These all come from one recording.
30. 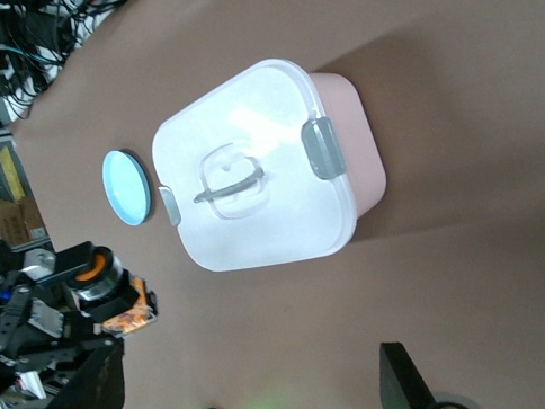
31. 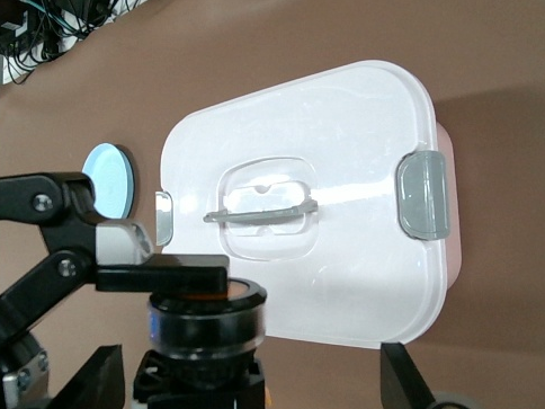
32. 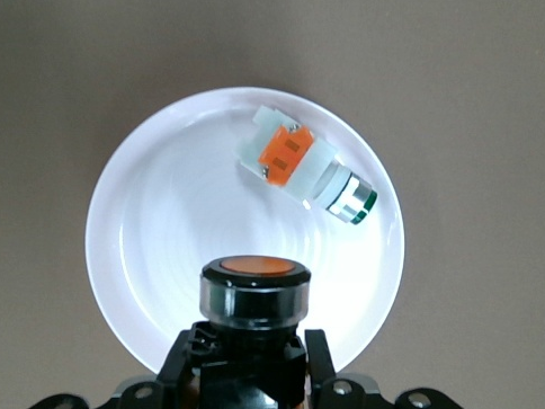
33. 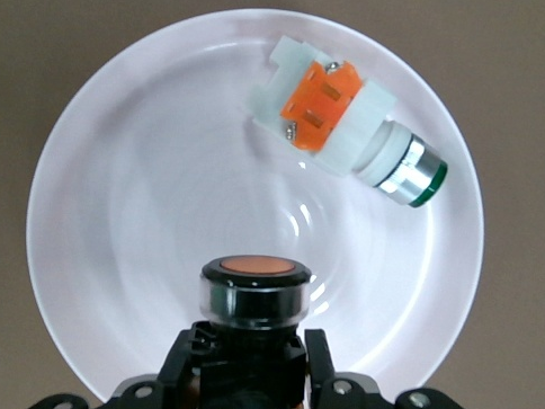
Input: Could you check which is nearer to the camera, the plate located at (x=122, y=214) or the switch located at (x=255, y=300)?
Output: the switch
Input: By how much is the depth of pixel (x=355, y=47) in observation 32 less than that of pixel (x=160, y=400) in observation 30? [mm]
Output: 1040mm
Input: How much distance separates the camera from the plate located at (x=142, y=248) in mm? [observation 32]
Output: approximately 266mm
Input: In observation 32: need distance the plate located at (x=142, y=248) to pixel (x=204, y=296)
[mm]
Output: approximately 146mm
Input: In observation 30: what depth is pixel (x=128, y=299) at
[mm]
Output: approximately 426mm
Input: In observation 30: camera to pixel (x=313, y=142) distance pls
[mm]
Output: approximately 468mm
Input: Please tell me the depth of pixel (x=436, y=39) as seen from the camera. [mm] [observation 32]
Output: approximately 256mm
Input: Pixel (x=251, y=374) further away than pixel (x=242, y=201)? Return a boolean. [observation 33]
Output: false
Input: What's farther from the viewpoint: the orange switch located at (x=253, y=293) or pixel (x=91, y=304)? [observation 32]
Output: pixel (x=91, y=304)
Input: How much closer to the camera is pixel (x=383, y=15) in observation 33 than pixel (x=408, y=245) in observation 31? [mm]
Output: 143mm
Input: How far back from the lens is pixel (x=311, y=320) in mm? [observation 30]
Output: approximately 776mm
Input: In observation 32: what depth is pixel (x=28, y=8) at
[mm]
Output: approximately 251mm
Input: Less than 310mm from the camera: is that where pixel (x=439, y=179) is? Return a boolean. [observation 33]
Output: true
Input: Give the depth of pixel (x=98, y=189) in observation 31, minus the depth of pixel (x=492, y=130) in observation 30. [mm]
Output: 394mm
